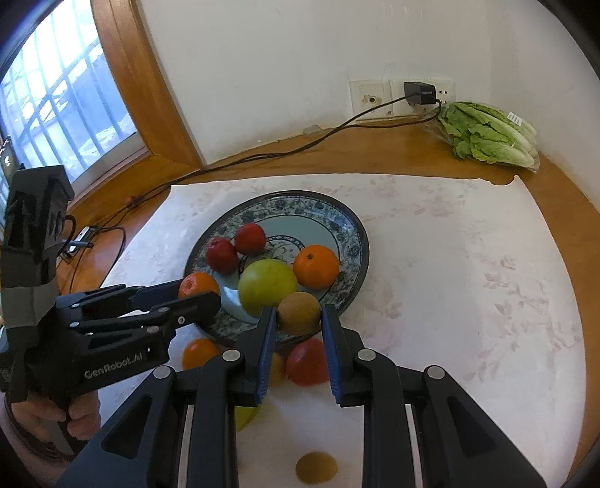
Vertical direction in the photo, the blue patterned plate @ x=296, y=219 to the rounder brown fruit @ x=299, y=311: down.
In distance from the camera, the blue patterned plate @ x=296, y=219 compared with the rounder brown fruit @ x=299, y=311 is farther.
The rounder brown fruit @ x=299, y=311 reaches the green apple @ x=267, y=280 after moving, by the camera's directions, 0.021 m to the left, 0.010 m up and 0.042 m forward.
